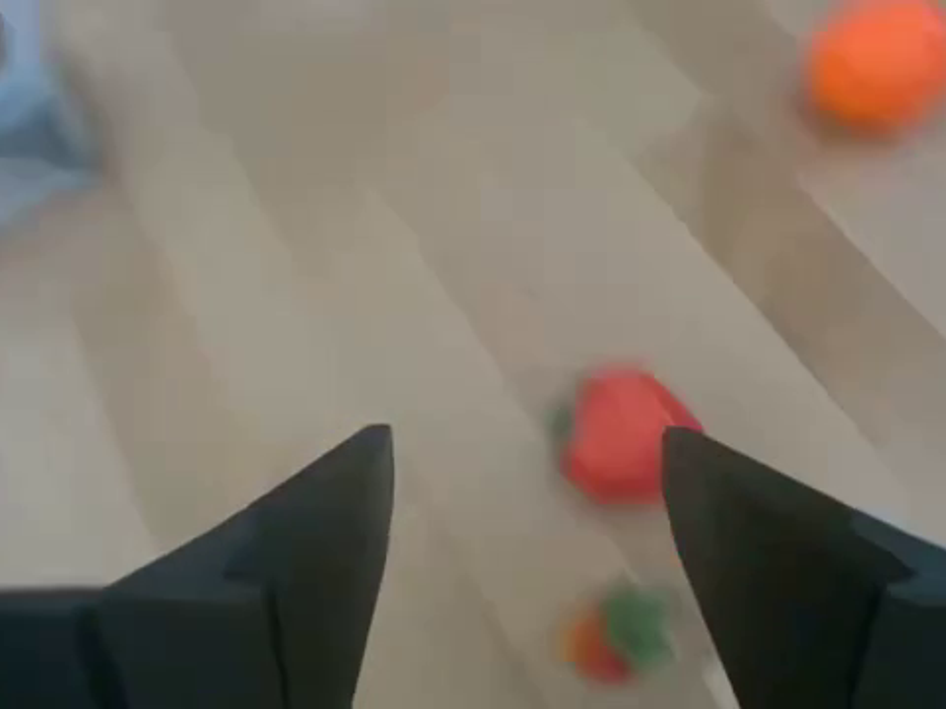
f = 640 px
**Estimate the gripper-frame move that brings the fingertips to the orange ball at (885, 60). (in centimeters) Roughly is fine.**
Right by 14 centimeters / up by 8 centimeters / forward by 17 centimeters

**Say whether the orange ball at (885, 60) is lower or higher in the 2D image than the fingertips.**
Higher

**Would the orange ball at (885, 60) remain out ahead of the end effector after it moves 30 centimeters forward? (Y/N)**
N

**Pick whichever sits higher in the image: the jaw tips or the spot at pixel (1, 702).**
The jaw tips

